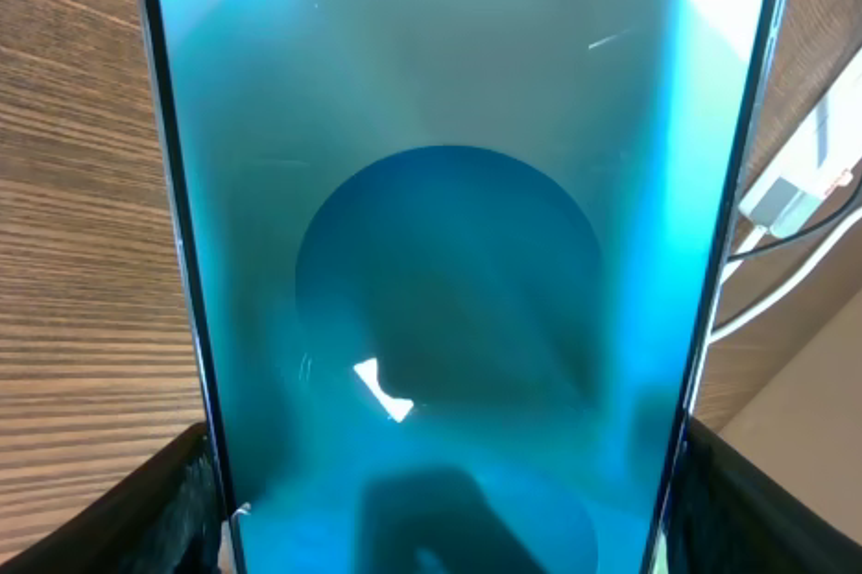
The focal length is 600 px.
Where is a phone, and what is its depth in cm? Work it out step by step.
Position in the image: (456, 83)
Endpoints: (178, 241), (726, 241)
Size in pixels = 726 − 178 = 548 px
Physical size ≈ 6.8 cm
Distance = focal length × physical size ÷ size in pixels = 600 × 6.8 ÷ 548 = 7.4 cm
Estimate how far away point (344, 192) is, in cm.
7.3
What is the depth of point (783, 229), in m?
0.36
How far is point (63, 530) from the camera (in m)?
0.06
